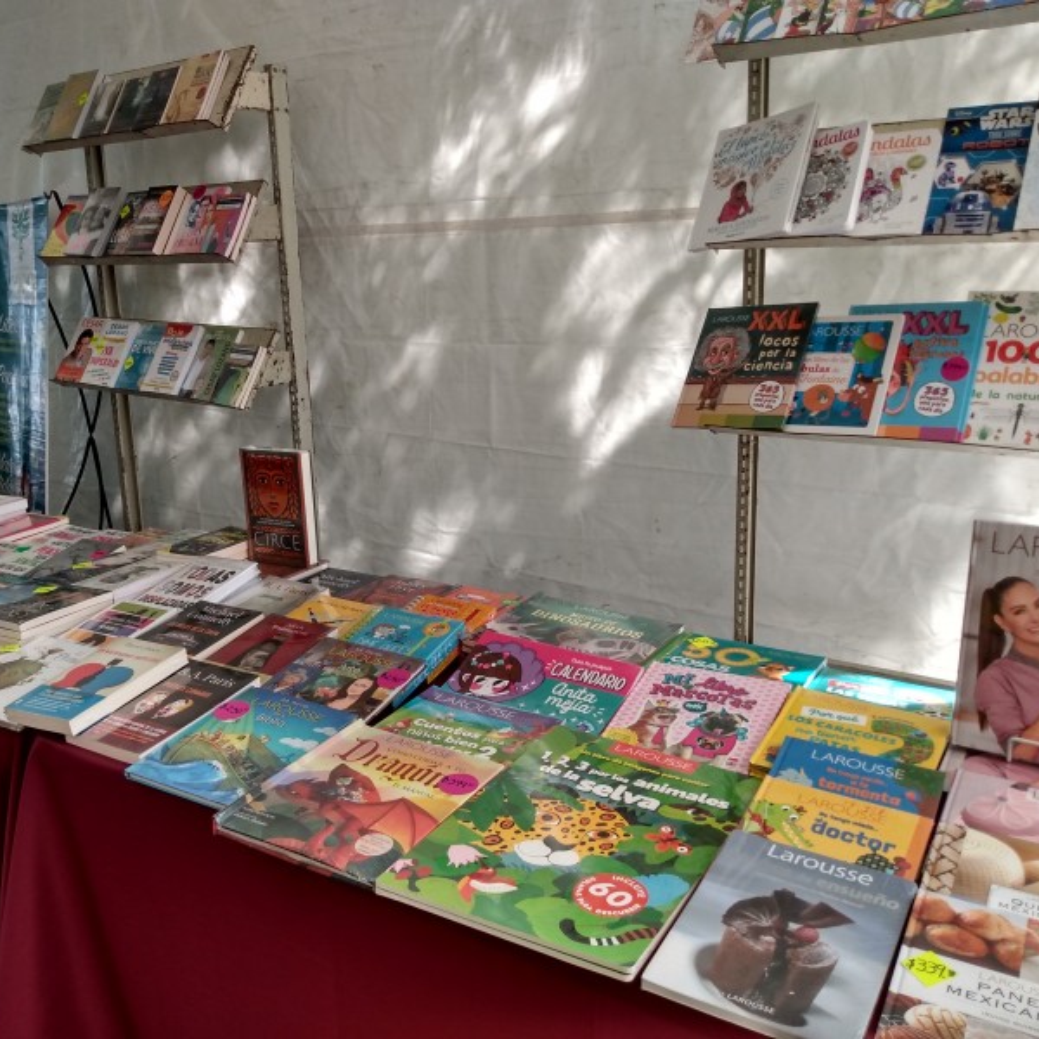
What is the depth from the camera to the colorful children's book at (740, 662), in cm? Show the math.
Edge pixels: (666, 646), (820, 672)
Real size across the line of sight ≈ 25.5 cm
Size in pixels = √((820 − 666)² + (672 − 646)²) = 156 px
Focal length ≈ 960 px
Depth = focal length × real size ÷ size in pixels = 960 × 25.5 ÷ 156 = 156.9 cm
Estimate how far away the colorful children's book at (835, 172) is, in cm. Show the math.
Edge pixels: (846, 125), (819, 236)
Real size across the line of sight ≈ 18.3 cm
Size in pixels = √((846 − 819)² + (236 − 125)²) = 114 px
Depth = focal length × real size ÷ size in pixels = 960 × 18.3 ÷ 114 = 154.1 cm
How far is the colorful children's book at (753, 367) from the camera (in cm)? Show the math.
Edge pixels: (673, 427), (816, 304)
Real size across the line of sight ≈ 32.6 cm
Size in pixels = √((816 − 673)² + (427 − 304)²) = 189 px
Depth = focal length × real size ÷ size in pixels = 960 × 32.6 ÷ 189 = 165.6 cm
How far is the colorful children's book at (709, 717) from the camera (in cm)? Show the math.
Edge pixels: (604, 735), (791, 687)
Real size across the line of sight ≈ 28.5 cm
Size in pixels = √((791 − 604)² + (735 − 687)²) = 193 px
Depth = focal length × real size ÷ size in pixels = 960 × 28.5 ÷ 193 = 141.8 cm
